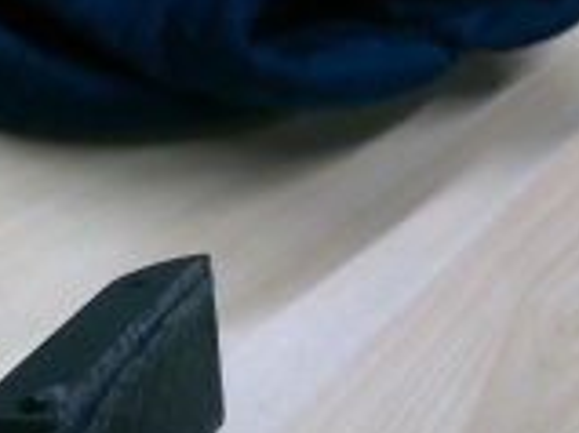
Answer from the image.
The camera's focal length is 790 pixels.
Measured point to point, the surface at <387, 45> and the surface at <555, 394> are 9.8cm apart.
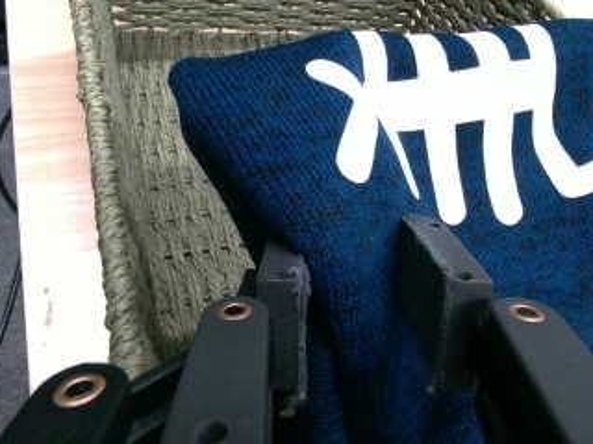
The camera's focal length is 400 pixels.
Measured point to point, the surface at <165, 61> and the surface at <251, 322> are 29.0cm apart.
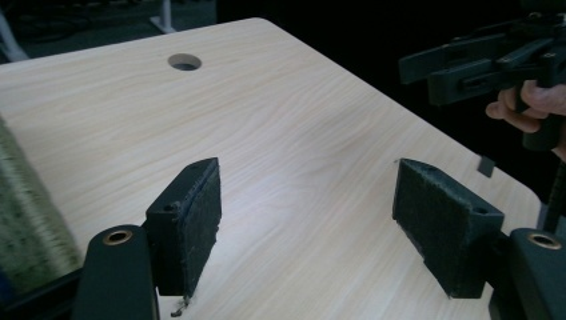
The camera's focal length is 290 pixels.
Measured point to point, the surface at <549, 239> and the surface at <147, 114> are 37.2cm apart.
